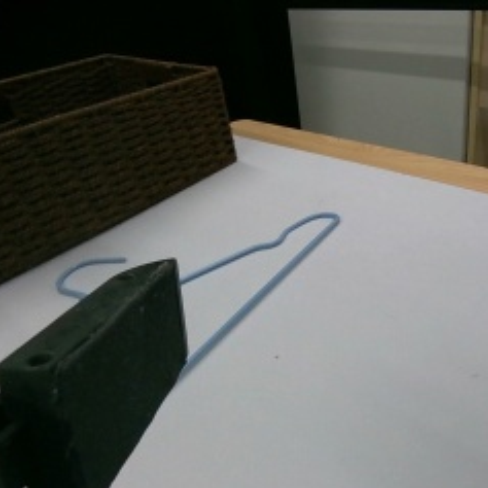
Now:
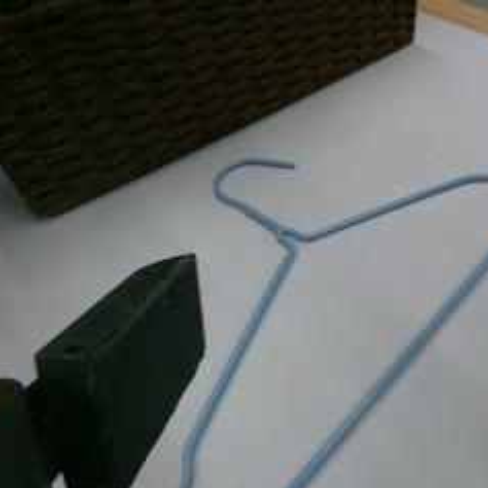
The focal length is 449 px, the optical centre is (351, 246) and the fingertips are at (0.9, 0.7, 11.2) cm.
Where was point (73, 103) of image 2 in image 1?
out of view
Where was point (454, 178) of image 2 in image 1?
[244, 248]
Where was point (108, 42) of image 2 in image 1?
out of view
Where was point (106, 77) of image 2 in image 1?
out of view
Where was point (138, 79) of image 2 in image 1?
out of view
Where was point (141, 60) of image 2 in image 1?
out of view
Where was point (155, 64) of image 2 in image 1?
[0, 198]
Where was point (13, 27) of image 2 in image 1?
out of view
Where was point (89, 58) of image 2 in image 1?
out of view
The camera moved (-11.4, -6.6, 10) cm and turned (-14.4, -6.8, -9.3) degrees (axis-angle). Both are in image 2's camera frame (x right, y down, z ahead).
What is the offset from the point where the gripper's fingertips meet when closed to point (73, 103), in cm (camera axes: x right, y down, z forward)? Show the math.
In image 1: out of view, so can't triangulate
Depth by eye ≈ 28.2 cm
Right of the camera ≈ -17.7 cm
Down from the camera ≈ -9.1 cm
From the fingertips = (right, down, depth) - fingertips = (-17.7, -9.1, 28.2) - (0.9, 0.7, 11.2) = (-18.6, -9.8, 17.0) cm
Between the fingers? no
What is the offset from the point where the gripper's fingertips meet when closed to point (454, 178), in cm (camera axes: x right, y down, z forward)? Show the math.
In image 1: (244, 248)
Lens distortion: small
With the camera's turn undone = (244, 248) rotated by (14.4, 6.8, 9.3) degrees = (307, 121)
Disparity in x = 307 - 454 = -147 px
Pixels from centre = 307 - 351 = -44 px
Depth = (focal length × move right - pixels from centre × move ahead) / disparity = (449 × (-11.4) - (-44) × 10) / (-147) = (-5118.6 - (-440)) / (-147) = -4678.6 / (-147) = 31.8 cm
Right of the camera = (x - centre x) × depth / focal length = (454 - 351) × 31.8 / 449 = 7.3 cm
Down from the camera = (y - centre y) × depth / focal length = (178 - 246) × 31.8 / 449 = -4.8 cm
From the fingertips = (right, down, depth) - fingertips = (7.3, -4.8, 31.8) - (0.9, 0.7, 11.2) = (6.4, -5.5, 20.6) cm
Between the fingers? no
